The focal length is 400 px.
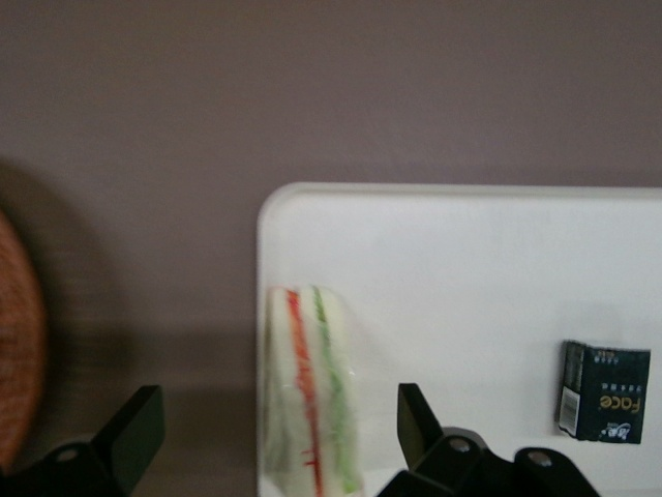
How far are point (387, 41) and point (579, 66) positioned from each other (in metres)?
0.159

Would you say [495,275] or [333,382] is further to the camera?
[495,275]

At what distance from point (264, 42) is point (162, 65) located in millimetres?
79

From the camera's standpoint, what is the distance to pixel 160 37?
304 mm

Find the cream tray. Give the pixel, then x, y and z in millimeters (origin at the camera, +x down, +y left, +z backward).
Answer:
(467, 270), at (13, -106, -318)

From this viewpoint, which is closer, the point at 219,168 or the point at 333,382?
the point at 333,382

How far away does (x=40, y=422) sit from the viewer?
0.296m

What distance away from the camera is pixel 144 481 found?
0.304 meters

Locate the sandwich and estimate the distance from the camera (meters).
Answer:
[309, 383], 0.281 meters

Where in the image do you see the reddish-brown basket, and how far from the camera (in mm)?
(16, 341), 260 mm

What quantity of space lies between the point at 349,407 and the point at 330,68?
25.7cm

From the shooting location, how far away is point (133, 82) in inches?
11.92

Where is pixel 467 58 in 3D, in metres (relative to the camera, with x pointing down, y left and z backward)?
(-0.156, -0.107, -0.319)

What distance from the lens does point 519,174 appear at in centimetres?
32.2

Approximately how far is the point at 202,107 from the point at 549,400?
360 mm

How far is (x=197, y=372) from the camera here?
1.007 feet

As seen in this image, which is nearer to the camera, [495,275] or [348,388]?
[348,388]

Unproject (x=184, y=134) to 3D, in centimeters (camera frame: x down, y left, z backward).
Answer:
(-9.1, 11.4, -30.5)

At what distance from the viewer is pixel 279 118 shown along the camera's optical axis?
310 mm

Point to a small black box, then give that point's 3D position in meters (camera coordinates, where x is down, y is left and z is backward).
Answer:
[606,391], at (0.103, -0.204, -0.299)

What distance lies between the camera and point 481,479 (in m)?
0.097
